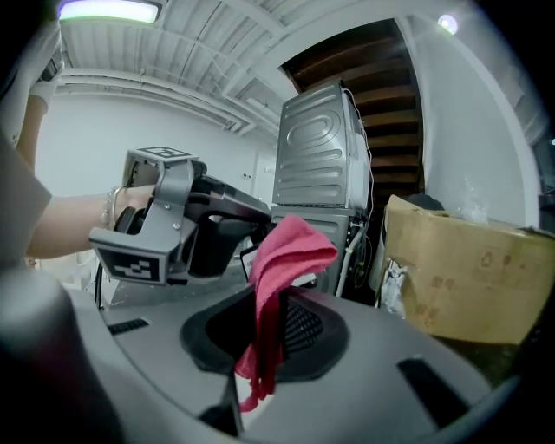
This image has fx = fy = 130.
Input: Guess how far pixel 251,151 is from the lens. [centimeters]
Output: About 236.8 cm
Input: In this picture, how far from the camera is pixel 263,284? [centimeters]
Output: About 9.4 cm
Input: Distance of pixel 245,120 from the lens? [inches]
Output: About 68.8 in
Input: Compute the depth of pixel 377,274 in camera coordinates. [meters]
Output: About 0.854 m
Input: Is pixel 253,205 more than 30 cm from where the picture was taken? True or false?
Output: False
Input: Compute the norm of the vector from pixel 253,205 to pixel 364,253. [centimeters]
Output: About 92.8 cm
